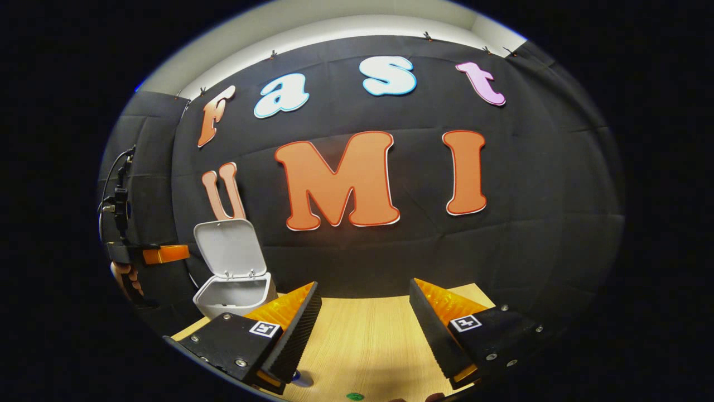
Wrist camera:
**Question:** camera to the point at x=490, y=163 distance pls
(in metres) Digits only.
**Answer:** 0.54

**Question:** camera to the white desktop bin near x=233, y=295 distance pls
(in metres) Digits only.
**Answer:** 0.43

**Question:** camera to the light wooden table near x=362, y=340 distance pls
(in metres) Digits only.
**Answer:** 0.46

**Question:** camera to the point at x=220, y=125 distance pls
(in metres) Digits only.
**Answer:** 0.55

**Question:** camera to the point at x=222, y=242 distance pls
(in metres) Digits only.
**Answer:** 0.42

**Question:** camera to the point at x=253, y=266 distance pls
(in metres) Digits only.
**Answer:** 0.47

